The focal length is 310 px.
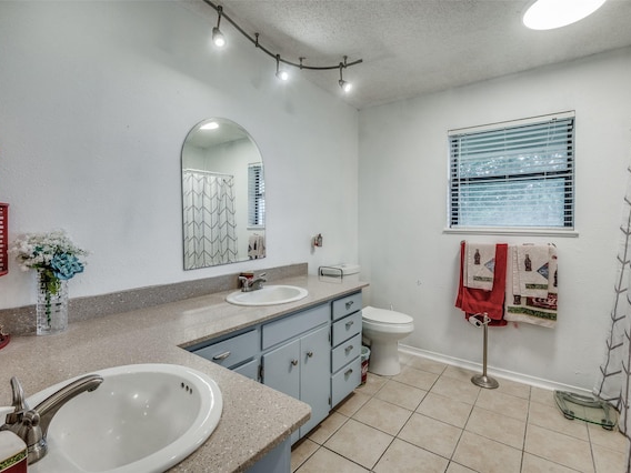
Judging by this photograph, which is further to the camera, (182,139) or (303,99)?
(303,99)

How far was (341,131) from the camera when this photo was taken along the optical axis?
306 cm

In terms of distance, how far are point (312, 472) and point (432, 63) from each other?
2767 mm

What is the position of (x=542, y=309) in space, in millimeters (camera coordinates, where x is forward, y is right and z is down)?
(2270, 1704, 544)

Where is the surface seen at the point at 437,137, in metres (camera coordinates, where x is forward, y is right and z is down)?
(2.78, 1.11, -0.90)

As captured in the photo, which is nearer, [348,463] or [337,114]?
[348,463]

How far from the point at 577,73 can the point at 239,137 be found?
2.46 m

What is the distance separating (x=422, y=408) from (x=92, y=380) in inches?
81.0

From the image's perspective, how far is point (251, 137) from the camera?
2.18 meters

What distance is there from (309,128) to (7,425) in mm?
2488

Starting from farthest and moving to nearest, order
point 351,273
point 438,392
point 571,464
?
point 351,273 → point 438,392 → point 571,464

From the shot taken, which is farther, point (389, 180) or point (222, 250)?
point (389, 180)

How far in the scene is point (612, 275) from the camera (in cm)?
210

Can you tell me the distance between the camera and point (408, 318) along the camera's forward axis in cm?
253

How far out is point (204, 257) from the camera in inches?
75.8

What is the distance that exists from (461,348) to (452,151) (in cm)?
174

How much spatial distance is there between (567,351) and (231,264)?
8.31 feet

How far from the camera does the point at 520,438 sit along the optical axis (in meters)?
1.80

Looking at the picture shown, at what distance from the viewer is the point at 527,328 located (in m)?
2.41

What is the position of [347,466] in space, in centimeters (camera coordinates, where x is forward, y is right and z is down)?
(162, 17, 120)

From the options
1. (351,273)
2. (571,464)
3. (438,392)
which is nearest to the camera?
(571,464)

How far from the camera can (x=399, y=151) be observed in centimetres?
300

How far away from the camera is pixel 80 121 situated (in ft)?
4.67
